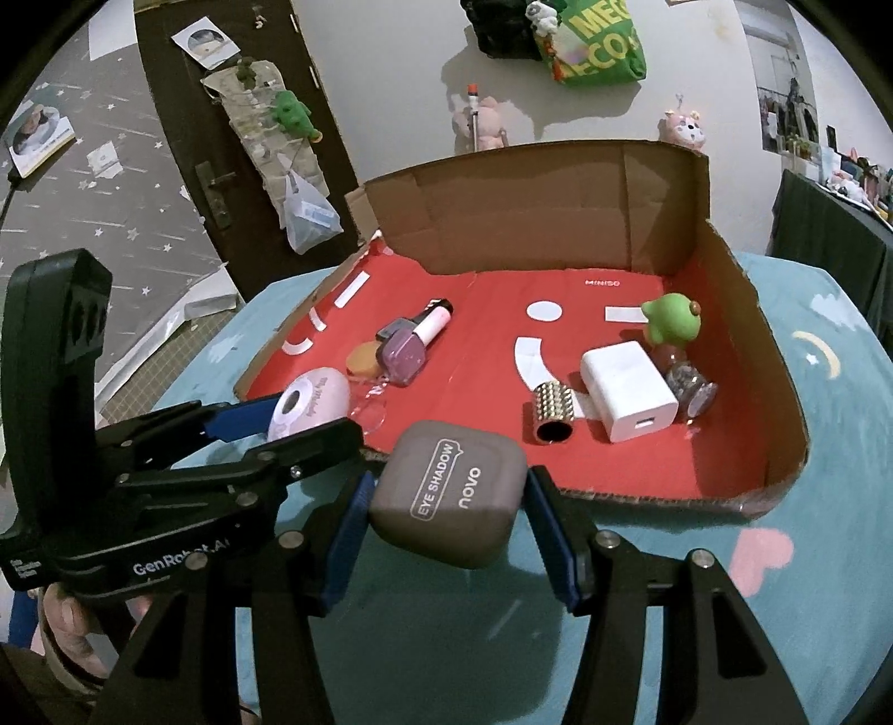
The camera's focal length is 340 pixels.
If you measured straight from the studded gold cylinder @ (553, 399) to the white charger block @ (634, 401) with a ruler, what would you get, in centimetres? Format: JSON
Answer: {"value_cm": 4.8}
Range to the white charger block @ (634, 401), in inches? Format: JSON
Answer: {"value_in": 6.8}
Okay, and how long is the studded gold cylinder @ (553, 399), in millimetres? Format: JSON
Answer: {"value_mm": 37}
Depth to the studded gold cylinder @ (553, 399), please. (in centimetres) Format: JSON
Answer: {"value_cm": 19.1}
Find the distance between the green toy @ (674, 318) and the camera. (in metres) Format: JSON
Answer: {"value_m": 0.192}
